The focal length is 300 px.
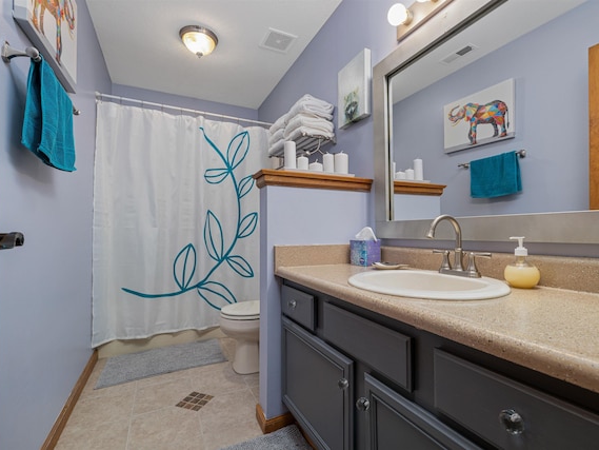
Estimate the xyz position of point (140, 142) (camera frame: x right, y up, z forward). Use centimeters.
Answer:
(-123, 64, 238)

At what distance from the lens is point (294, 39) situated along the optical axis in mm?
2280

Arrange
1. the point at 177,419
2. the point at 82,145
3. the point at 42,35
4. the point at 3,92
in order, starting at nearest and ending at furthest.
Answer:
1. the point at 3,92
2. the point at 42,35
3. the point at 177,419
4. the point at 82,145

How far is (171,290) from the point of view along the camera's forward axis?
246cm

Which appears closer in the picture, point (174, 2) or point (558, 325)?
point (558, 325)

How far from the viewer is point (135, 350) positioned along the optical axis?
2366mm

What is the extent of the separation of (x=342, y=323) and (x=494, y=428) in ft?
1.58

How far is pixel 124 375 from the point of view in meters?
1.98

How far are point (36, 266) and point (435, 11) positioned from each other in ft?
6.26

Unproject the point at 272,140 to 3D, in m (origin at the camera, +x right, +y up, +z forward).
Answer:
(-0.21, 0.65, 2.32)

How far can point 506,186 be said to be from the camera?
97 cm

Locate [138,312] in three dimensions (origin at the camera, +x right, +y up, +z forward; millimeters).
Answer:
(-1237, -675, 2361)

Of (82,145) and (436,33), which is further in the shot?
(82,145)

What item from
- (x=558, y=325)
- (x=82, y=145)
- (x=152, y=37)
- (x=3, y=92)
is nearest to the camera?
(x=558, y=325)

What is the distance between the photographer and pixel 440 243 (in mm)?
1227

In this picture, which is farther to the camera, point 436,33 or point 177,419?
point 177,419

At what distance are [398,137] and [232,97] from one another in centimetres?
244

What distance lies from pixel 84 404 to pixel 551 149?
2.40m

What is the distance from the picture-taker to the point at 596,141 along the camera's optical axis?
0.77 meters

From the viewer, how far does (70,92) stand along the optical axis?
1.60 m

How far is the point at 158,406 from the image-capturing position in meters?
1.64

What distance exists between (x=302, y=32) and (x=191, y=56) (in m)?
1.01

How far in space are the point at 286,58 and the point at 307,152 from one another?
38.5 inches
